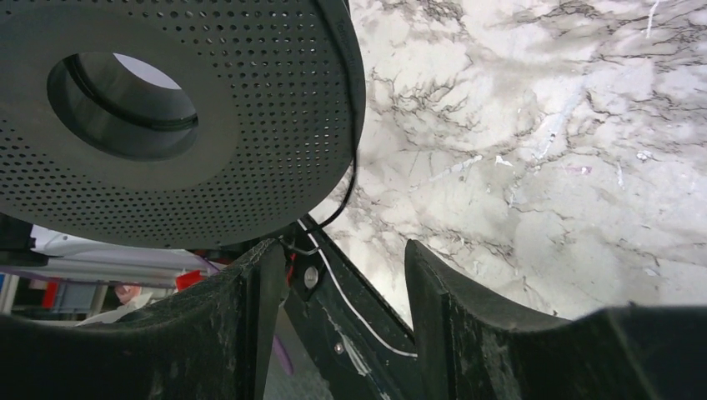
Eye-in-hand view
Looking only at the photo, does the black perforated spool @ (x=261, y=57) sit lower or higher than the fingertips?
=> higher
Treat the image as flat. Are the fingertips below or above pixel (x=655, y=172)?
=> below
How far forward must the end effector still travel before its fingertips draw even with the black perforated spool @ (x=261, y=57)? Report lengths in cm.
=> 4.5 cm
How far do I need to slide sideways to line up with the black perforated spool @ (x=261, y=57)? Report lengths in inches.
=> left 1.2 in
